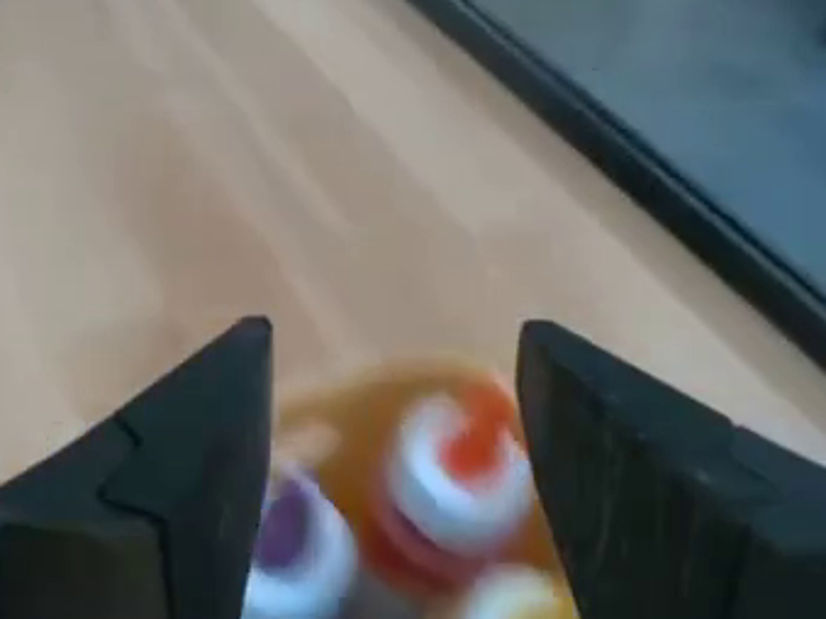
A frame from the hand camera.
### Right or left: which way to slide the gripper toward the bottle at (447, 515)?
right

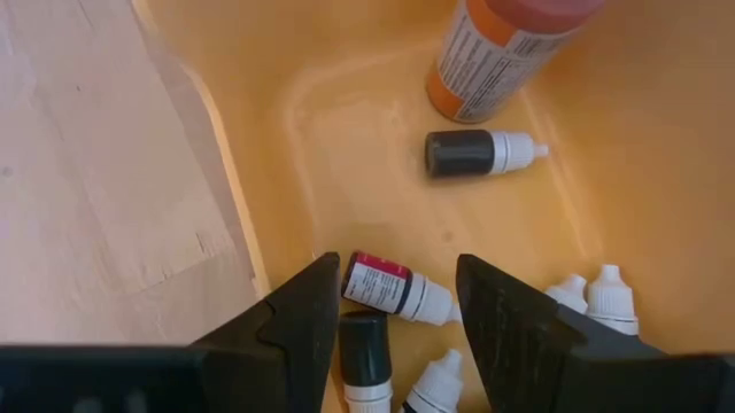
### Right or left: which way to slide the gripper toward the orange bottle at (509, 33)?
right

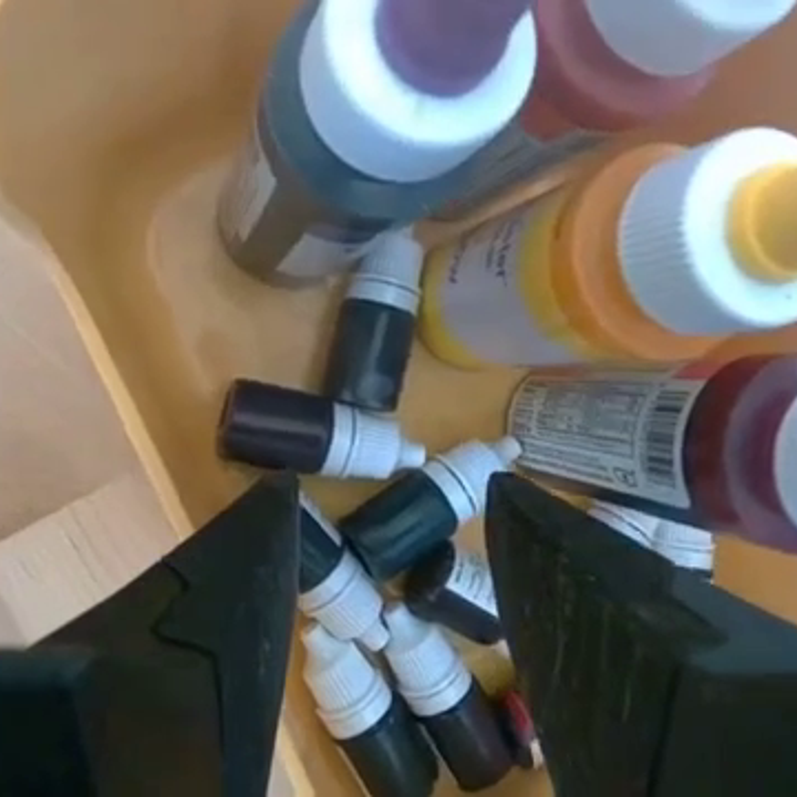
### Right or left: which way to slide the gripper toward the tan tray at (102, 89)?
left

